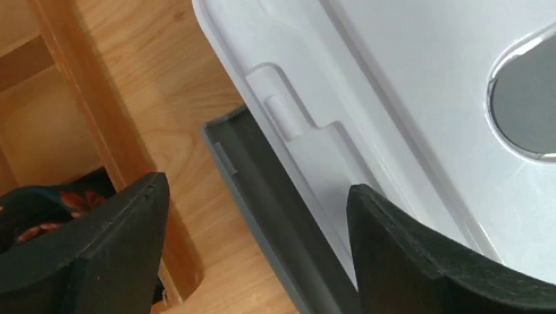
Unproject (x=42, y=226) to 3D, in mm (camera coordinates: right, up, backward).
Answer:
(-124, -36, -255)

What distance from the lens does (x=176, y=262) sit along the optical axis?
28.3 cm

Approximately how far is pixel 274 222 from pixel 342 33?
68 millimetres

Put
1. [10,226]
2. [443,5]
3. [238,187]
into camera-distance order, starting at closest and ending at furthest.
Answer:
[443,5]
[238,187]
[10,226]

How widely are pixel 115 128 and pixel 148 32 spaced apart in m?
0.069

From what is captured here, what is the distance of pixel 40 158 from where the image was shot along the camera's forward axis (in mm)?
318

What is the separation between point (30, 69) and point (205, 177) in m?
0.133

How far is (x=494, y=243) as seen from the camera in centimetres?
15.0

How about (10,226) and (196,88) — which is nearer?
(10,226)

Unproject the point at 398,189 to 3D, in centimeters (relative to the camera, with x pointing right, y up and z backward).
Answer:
(3.7, -1.0, -15.4)

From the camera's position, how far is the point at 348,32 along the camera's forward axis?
0.151m

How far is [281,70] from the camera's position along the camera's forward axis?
0.153m

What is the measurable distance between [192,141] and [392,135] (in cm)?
18.3

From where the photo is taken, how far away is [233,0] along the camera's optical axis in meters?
0.153

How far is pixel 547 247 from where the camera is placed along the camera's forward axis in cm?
14.9

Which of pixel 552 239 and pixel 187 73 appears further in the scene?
pixel 187 73

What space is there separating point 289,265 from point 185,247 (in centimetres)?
15.2

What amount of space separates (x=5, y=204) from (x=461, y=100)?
0.719 ft

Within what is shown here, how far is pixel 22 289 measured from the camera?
6.5 centimetres

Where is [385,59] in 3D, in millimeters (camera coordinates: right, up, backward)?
(33, 30, -150)

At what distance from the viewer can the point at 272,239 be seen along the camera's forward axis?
17.1cm

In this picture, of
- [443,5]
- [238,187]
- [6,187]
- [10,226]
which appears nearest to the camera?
[443,5]

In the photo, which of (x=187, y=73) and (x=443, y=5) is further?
(x=187, y=73)
